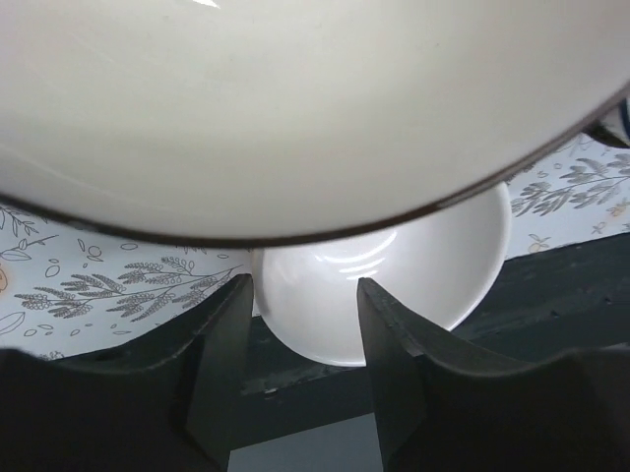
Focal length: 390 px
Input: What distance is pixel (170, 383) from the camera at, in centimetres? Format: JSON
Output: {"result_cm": 6.4}
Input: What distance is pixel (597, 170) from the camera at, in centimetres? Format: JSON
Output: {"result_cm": 24.0}
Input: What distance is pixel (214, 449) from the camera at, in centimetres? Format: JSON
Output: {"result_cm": 9.3}
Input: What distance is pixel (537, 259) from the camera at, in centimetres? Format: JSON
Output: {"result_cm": 26.7}
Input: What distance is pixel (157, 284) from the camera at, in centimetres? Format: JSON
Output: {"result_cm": 20.8}
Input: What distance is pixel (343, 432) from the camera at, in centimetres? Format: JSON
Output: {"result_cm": 31.0}
